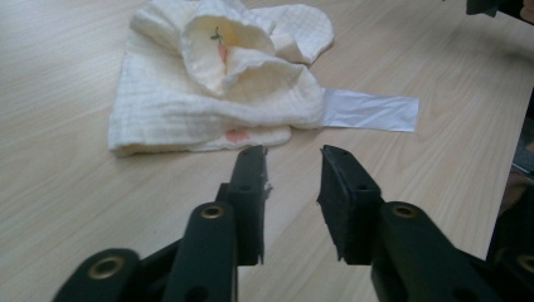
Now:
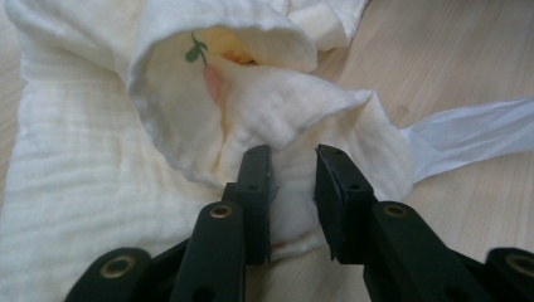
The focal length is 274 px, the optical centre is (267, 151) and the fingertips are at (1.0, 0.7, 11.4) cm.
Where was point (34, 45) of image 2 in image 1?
[135, 36]
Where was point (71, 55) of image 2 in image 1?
[153, 43]
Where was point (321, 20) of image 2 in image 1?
[285, 39]
